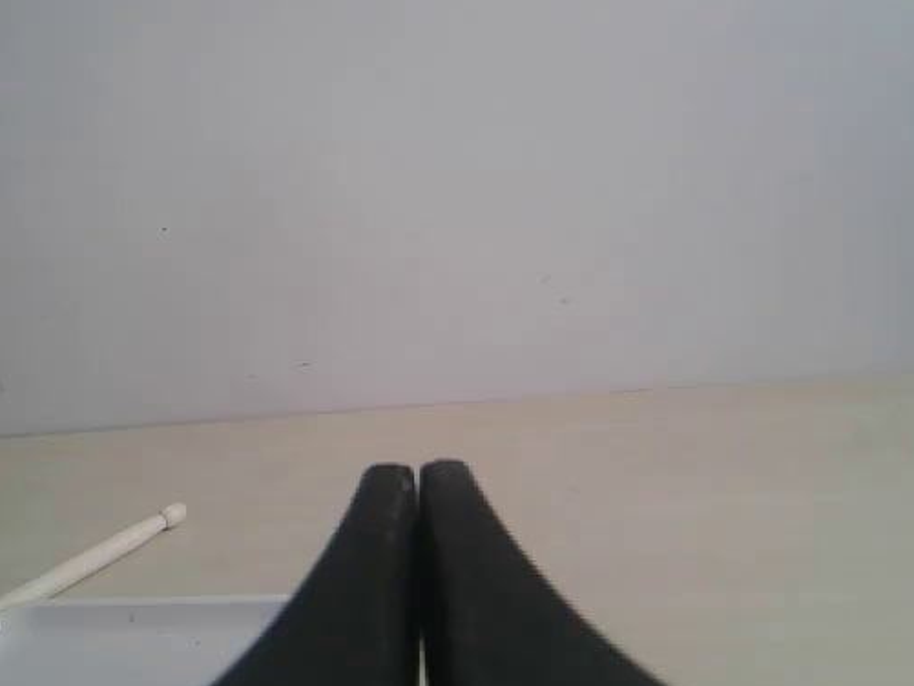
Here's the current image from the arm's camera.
How far left or right should I steer the arm to line up with the tray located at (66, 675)? A rough figure will do.
left by 165 millimeters
How far is it, along the gripper's heading, from the fingertips to the tray? A rough figure will do.
~254 millimeters
The tray: how far above or below the gripper axis, as the wrist camera sees it? A rough figure will do.
down by 265 millimeters
